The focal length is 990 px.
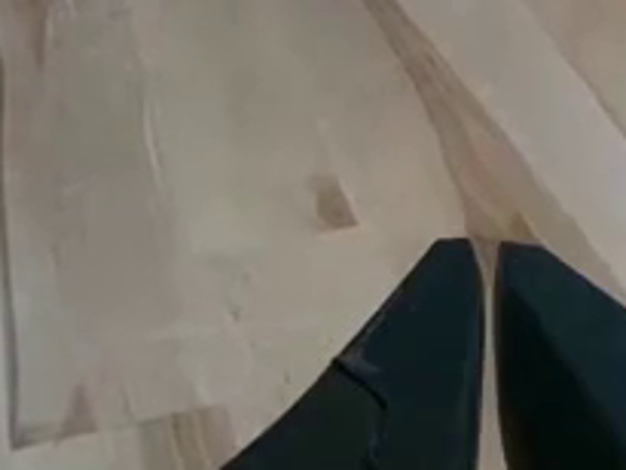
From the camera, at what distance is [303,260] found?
0.247m

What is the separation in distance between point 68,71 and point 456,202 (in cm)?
12.2

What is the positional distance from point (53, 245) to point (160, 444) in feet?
0.210

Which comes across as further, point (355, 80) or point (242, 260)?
point (355, 80)

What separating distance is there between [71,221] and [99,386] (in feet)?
0.167

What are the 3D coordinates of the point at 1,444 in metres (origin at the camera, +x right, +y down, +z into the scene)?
(-0.061, 0.041, 0.211)

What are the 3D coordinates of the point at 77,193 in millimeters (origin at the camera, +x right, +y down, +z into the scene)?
(-59, -11, 262)

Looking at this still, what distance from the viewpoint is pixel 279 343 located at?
9.04 inches

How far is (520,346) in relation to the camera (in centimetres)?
8.7

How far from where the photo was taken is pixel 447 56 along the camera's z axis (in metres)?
0.310

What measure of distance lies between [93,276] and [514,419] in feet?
0.546

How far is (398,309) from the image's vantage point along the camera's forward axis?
3.44 inches

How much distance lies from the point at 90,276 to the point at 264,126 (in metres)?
0.068

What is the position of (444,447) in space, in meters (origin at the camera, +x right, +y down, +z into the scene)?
(0.009, 0.013, 0.065)

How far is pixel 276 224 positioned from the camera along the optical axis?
0.256 m

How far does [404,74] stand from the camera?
30.2cm

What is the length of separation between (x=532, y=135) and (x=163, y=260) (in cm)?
11.2

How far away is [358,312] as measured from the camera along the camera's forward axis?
23.6 cm

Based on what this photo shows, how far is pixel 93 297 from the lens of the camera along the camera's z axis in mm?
238
